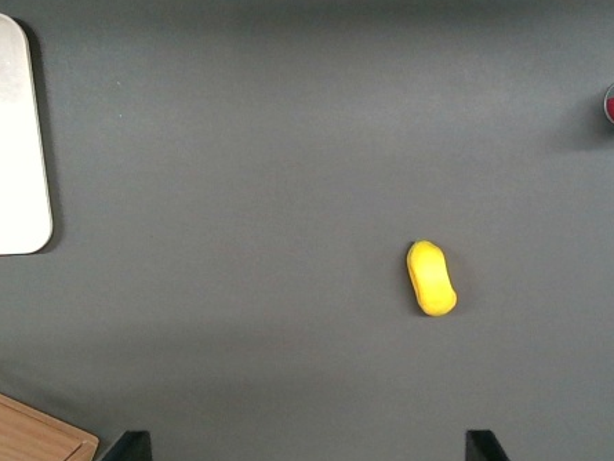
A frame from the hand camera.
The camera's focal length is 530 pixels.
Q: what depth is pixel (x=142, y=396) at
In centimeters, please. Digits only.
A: 65.3
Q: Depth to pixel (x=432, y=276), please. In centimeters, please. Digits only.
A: 56.1
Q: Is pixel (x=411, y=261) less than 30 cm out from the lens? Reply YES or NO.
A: NO.
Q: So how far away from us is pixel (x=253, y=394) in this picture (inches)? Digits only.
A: 25.3
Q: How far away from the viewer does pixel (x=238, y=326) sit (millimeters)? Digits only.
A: 634
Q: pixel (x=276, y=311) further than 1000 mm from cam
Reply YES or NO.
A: NO.
